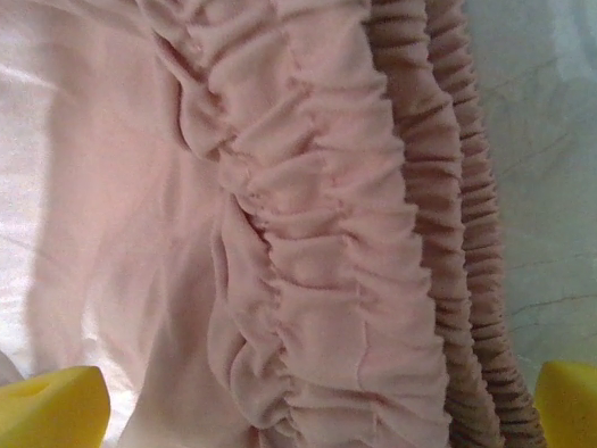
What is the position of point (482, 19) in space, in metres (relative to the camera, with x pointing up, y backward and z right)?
(0.036, -0.076, 0.032)

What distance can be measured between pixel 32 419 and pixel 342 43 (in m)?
0.079

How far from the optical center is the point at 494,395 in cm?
9.2

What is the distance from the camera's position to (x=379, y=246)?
7.7 cm

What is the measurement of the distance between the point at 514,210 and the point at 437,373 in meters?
0.035

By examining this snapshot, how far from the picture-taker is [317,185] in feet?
0.259

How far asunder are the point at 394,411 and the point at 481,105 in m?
0.059

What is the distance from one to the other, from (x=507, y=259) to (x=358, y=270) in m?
0.035

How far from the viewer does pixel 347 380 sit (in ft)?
0.265

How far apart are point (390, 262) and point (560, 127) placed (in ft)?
0.123

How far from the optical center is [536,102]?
7.6 cm

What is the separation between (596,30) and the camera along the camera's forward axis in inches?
2.64

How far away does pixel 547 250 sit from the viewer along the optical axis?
0.280ft

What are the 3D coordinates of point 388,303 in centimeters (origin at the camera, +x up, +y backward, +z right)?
(-1.4, -7.8, 1.6)

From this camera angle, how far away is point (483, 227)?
8.7 cm

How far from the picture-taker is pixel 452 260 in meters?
0.083

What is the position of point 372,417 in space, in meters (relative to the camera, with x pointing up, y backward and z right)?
(-0.036, -0.083, 0.014)

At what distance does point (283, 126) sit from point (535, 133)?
45mm
